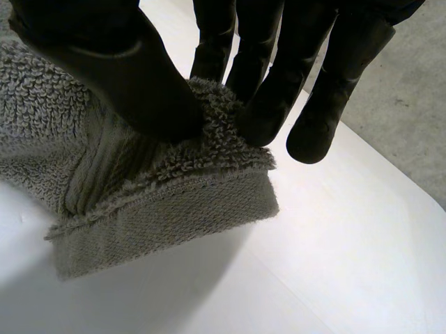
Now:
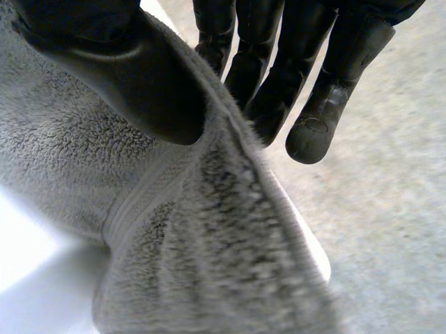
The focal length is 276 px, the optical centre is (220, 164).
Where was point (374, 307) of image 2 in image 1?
out of view
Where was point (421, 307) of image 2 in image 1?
out of view
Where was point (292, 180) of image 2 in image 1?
[365, 117]
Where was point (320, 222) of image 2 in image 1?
[416, 157]
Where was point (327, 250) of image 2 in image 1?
[432, 190]
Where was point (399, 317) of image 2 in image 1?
out of view
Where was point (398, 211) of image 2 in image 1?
out of view
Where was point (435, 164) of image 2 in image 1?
out of view
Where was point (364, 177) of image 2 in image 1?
out of view
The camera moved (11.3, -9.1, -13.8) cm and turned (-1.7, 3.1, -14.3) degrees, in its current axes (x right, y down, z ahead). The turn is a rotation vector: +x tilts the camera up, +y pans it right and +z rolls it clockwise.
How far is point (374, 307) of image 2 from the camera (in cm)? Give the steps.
In image 1: out of view, so can't triangulate
Depth by eye ≈ 74.5 cm
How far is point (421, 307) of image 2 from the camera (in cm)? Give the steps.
In image 1: out of view, so can't triangulate
Depth by eye ≈ 68.6 cm
